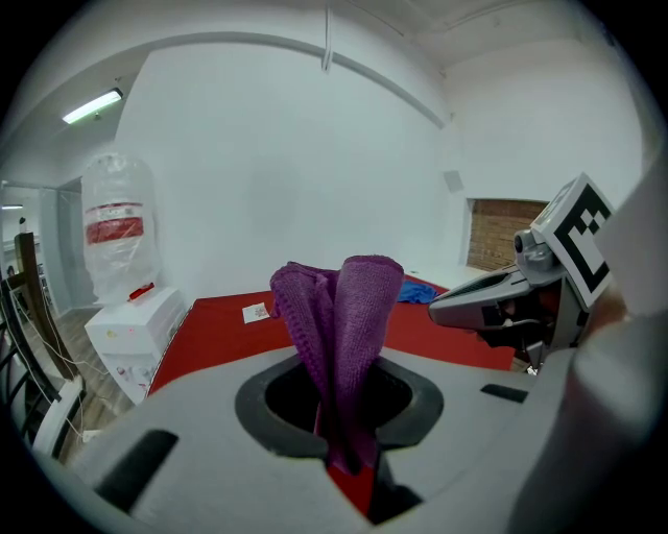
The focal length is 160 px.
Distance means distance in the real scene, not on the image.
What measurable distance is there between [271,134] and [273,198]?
31.5cm

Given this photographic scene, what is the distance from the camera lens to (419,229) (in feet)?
3.824

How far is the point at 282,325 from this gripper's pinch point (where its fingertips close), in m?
0.435

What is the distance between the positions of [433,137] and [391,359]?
5.939 ft

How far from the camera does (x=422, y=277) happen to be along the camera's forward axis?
0.982 metres

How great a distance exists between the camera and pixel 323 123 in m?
0.656

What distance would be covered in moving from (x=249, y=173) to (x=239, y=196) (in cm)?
11.1

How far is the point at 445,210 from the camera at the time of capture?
1318 millimetres

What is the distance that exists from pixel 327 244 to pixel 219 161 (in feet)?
2.102

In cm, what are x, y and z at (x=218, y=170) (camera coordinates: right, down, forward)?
(-49.2, -40.0, 51.1)

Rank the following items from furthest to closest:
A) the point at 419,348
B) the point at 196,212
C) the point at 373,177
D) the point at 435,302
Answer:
the point at 373,177 > the point at 196,212 > the point at 419,348 > the point at 435,302

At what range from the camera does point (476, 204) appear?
1295 millimetres

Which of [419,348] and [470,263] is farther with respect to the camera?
[470,263]

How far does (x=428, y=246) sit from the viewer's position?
127.9 cm

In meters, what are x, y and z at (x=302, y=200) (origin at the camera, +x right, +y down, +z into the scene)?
(-0.161, -0.311, 0.712)

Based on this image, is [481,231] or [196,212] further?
[481,231]

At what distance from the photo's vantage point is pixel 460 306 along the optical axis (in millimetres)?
108

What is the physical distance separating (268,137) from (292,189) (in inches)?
10.86

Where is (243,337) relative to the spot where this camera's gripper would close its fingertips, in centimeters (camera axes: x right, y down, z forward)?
(-28.1, 16.0, 29.4)

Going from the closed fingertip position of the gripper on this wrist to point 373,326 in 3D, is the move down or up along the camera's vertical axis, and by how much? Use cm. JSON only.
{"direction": "up", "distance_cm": 2.2}

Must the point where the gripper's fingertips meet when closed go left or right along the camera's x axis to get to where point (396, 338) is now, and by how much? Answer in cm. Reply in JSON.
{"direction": "right", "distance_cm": 17.2}

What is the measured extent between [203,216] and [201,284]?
29.7cm

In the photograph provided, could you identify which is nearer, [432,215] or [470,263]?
[432,215]

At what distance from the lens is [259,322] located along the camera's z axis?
0.481 meters

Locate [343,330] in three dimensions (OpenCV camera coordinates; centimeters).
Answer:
(0.4, 3.3, 7.7)

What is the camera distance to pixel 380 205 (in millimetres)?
936

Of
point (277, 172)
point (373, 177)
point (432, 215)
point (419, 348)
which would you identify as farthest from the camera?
point (432, 215)
